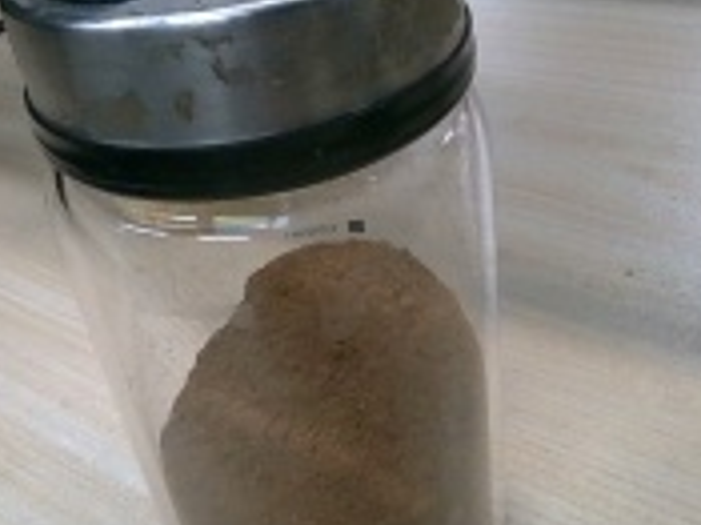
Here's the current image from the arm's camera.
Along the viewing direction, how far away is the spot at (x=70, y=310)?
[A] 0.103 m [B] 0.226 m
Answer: B
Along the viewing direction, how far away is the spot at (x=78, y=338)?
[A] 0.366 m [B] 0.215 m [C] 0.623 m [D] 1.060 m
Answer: B
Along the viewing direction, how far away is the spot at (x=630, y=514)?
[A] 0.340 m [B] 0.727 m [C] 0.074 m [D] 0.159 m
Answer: D
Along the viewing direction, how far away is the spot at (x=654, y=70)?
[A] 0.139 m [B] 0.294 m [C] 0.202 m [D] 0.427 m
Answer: B
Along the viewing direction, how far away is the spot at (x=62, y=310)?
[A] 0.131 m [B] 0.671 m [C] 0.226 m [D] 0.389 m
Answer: C
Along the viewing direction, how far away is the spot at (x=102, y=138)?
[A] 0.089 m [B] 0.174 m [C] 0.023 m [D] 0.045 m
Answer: A
